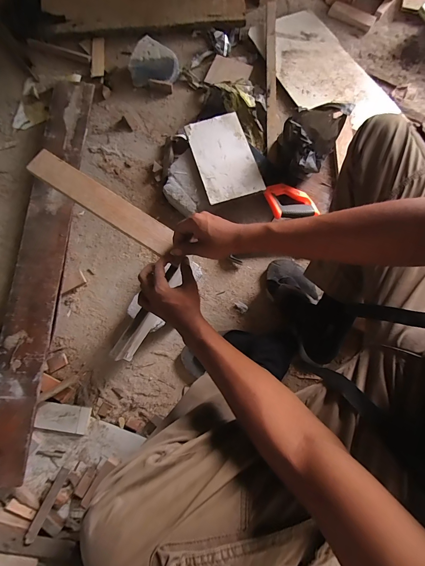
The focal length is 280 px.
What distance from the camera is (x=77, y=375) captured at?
66.5 centimetres

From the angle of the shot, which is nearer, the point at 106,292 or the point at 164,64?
the point at 106,292

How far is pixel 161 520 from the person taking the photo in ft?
0.936

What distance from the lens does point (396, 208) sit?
0.316 meters

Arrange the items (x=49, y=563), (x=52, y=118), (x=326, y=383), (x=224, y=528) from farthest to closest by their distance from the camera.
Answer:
1. (x=52, y=118)
2. (x=49, y=563)
3. (x=326, y=383)
4. (x=224, y=528)

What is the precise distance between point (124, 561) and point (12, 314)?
1.965 ft

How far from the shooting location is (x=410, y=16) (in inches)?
36.42

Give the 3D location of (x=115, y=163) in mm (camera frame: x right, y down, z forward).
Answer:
(-285, -351, 812)

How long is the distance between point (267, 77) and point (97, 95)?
53.4cm

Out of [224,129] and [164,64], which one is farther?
[164,64]

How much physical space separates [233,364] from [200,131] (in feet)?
2.105

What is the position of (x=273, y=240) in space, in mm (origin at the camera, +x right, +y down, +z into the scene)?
(86, -61, 390)

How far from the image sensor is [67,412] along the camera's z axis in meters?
0.646

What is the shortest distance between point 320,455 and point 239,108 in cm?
86.2

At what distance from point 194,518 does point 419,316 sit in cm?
36.1

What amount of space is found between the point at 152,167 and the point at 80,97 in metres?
0.319

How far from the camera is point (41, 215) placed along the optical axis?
0.728 m

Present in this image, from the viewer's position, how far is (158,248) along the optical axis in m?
0.510

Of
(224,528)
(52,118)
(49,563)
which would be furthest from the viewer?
(52,118)

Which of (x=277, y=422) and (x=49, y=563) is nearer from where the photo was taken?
(x=277, y=422)

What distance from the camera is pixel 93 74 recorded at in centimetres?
87.0

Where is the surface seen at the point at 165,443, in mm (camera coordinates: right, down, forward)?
(-63, 215, 369)

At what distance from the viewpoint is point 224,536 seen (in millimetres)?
281
